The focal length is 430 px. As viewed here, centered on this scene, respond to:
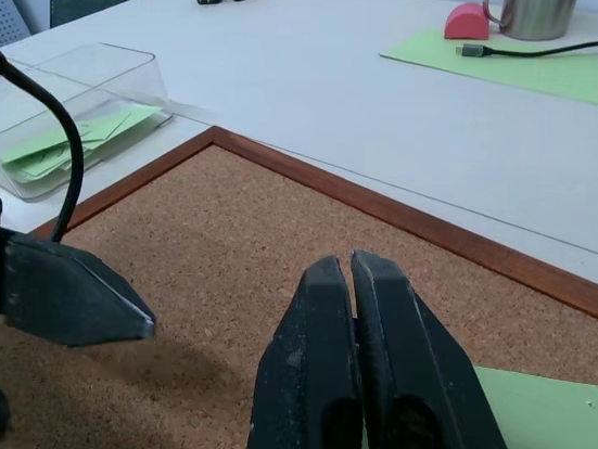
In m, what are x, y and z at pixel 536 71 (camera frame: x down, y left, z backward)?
(-0.143, -0.221, -0.391)

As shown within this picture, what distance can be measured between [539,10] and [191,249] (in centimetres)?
42.0

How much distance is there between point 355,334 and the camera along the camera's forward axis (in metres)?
0.075

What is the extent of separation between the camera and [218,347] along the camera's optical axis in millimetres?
191

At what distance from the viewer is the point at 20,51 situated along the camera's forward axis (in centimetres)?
59.1

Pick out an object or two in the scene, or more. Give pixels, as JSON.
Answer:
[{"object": "light green note", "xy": [549, 430]}]

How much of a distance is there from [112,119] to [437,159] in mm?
269

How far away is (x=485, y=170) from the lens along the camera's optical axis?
283 millimetres

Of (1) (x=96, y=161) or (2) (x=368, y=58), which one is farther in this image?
(2) (x=368, y=58)

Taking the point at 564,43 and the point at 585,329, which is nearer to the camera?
the point at 585,329

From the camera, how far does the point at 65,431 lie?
16.9 centimetres

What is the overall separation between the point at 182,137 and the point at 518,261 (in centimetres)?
26.7

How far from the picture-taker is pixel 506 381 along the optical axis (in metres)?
0.090

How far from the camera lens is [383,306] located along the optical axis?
0.232ft

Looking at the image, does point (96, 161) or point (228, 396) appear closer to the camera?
point (228, 396)

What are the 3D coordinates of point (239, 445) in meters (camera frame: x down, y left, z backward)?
(0.082, 0.022, -0.158)

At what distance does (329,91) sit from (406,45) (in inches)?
5.33

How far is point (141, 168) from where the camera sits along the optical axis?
1.000 feet
